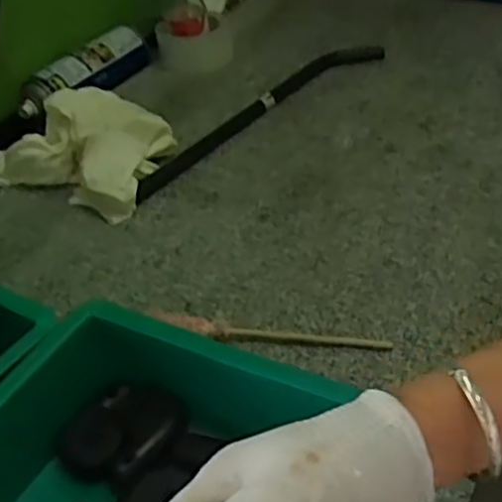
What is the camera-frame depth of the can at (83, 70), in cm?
91.3
